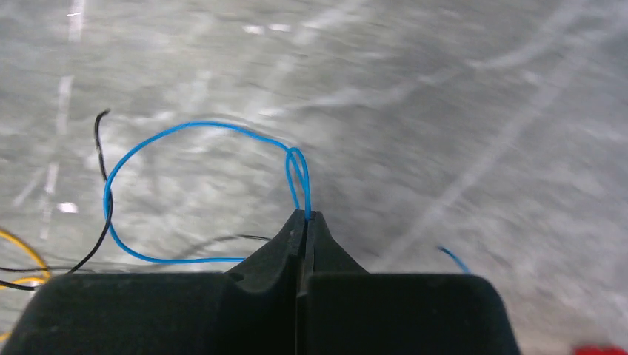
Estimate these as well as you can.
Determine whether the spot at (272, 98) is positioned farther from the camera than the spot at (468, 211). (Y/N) N
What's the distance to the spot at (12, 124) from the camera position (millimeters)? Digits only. 139
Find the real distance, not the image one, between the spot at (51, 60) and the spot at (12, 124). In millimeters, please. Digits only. 34
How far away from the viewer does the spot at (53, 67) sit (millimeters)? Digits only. 134
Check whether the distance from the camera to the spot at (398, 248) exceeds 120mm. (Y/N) Y
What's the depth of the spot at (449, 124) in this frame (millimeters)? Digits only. 157
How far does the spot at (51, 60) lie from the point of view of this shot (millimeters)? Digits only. 134
